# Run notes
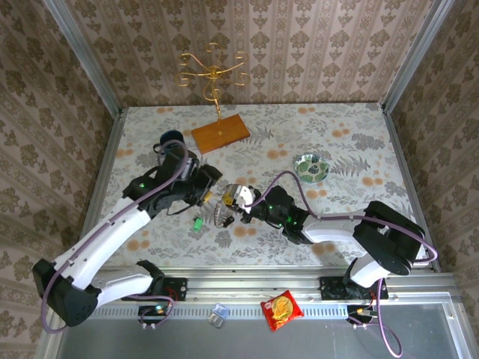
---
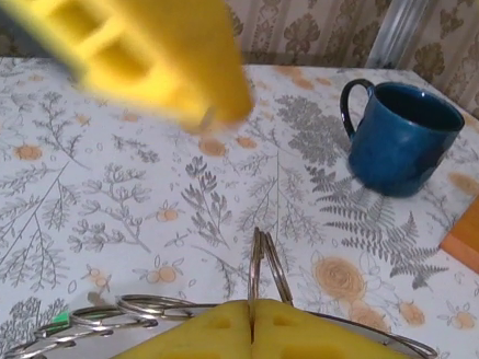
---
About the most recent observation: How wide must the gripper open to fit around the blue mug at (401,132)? 0.117 metres.
